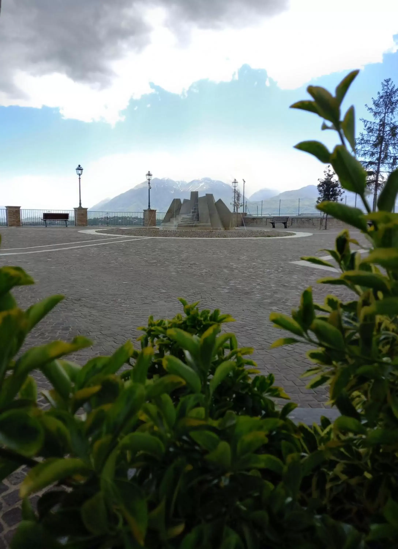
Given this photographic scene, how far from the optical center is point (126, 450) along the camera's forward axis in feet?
2.14

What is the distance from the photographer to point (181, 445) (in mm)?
725

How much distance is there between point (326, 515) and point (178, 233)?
23.5 meters

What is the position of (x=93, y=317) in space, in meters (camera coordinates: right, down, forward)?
(-1.54, 0.63, 5.43)

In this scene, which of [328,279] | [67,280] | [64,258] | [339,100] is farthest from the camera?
[64,258]

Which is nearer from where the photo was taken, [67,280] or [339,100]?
[339,100]

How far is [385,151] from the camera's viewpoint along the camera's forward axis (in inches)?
1831

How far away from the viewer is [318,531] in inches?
27.3

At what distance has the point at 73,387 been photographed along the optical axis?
0.68 m

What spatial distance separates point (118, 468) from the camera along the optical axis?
0.62 m

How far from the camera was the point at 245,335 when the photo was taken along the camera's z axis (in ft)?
15.5

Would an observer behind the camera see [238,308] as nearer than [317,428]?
No

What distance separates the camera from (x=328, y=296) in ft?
3.58

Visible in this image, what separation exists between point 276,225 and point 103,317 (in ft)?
136

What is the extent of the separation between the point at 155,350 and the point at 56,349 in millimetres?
973

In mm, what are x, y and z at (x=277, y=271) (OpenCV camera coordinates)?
(2001, -77, 9508)

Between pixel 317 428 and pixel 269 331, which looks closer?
pixel 317 428

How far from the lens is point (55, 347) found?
0.52 metres

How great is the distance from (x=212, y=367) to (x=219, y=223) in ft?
92.1

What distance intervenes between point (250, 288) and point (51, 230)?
24652 mm

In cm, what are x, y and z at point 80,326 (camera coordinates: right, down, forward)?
(-163, 71, 506)

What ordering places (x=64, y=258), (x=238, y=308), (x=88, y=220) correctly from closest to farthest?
(x=238, y=308) → (x=64, y=258) → (x=88, y=220)

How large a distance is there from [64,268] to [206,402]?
9.58 meters
